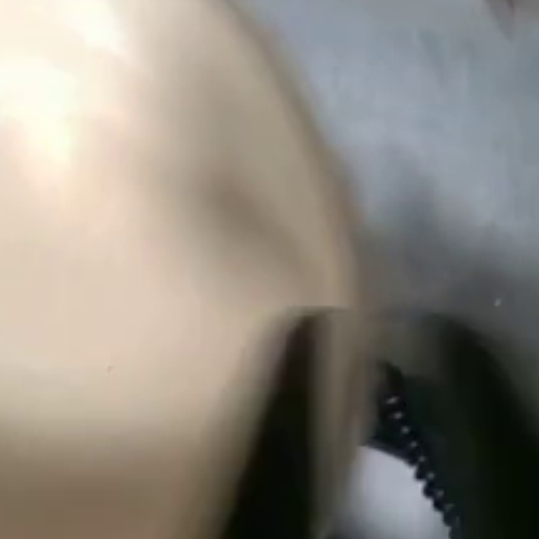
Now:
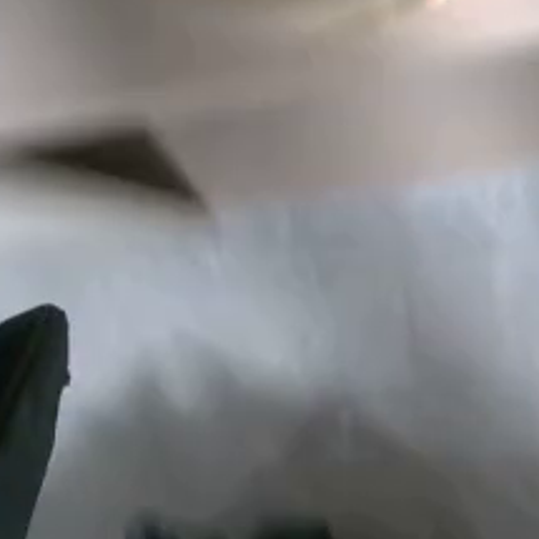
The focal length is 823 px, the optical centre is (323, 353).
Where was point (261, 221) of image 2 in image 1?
[536, 54]
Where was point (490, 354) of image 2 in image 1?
out of view
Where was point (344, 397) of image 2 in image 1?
out of view
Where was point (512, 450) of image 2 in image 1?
out of view
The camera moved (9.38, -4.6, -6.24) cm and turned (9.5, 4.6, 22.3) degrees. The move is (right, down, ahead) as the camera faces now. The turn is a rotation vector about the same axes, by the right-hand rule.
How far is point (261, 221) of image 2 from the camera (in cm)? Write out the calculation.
In image 1: (536, 54)
Lens distortion: small
Corrected for the turn = (536, 54) rotated by (-9.5, -4.6, -22.3) degrees = (364, 159)
Disparity in x = 364 - 261 = 103 px
Pixels from centre = 364 - 323 = 41 px
Depth = (focal length * move right - pixels from centre * move ahead) / disparity = (823 * 9.38 - 41 * (-6.24)) / 103 = (7719.74 - (-255.84)) / 103 = 7975.58 / 103 = 77.4 cm
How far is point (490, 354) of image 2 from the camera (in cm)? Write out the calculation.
In image 1: out of view, so can't triangulate
Estimated depth ~ 73.5 cm
